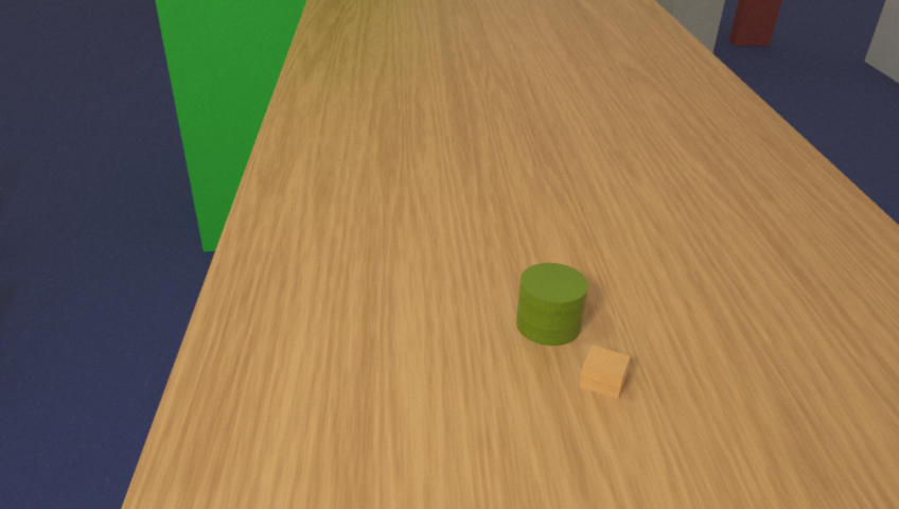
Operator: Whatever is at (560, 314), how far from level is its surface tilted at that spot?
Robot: Approx. 90°
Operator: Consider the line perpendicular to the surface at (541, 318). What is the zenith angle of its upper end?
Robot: Approx. 90°
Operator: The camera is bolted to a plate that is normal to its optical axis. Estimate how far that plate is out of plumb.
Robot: Approx. 34°
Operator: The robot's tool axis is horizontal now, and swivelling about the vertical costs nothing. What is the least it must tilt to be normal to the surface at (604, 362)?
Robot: Approx. 90°
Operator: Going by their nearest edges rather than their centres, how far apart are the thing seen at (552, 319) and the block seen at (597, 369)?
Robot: Approx. 2.2 cm
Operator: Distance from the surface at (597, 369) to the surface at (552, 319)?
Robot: Approx. 4.4 cm
